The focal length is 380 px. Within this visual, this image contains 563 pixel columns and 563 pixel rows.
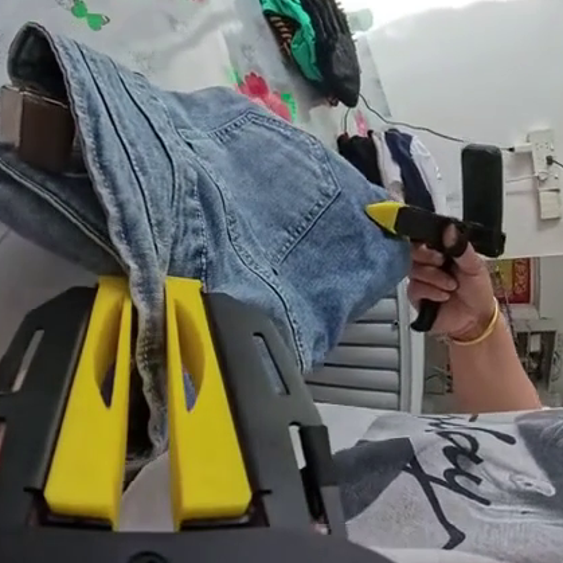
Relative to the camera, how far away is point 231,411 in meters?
0.08

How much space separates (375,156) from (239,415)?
1027 millimetres

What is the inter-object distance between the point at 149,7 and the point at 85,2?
0.12 m

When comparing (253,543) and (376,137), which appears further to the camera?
(376,137)

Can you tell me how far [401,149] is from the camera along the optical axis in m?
0.96

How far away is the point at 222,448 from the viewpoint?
0.233 feet

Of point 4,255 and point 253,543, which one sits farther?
point 4,255

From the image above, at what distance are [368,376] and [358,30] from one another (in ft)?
5.12

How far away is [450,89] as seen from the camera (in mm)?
1401

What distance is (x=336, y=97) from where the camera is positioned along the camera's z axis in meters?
0.96

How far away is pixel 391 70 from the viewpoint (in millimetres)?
1483

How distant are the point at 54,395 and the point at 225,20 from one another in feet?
2.46

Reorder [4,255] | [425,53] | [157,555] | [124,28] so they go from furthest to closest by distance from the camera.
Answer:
[425,53] > [124,28] > [4,255] > [157,555]

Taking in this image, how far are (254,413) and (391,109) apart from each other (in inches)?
67.77

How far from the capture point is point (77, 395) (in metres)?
0.07

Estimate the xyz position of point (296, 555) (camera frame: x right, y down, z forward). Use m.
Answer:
(0.005, 0.043, 0.052)

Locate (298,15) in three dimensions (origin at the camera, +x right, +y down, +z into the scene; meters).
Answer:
(0.080, -0.587, 0.744)

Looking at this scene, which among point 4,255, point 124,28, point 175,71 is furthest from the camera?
point 175,71

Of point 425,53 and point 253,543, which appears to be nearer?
point 253,543

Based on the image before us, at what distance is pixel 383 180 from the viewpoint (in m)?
0.97

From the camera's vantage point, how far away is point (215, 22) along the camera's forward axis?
1.915ft

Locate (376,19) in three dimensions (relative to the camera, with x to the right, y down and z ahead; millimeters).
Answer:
(485, -1083, 1413)
